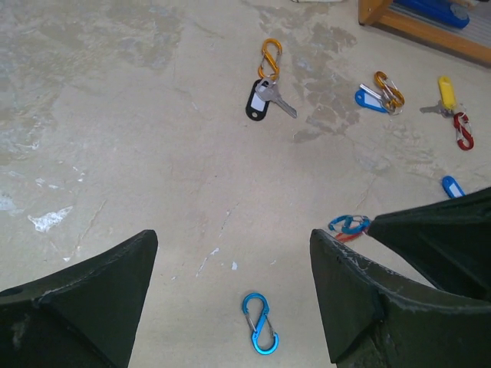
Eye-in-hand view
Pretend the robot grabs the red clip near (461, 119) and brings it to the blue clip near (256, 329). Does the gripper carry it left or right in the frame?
Left.
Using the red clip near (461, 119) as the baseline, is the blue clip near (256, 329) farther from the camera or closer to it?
Closer.
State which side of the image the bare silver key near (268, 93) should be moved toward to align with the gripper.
Left.
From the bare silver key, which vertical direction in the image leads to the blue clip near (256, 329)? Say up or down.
Down.
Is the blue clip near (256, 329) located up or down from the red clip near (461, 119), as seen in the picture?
Down.
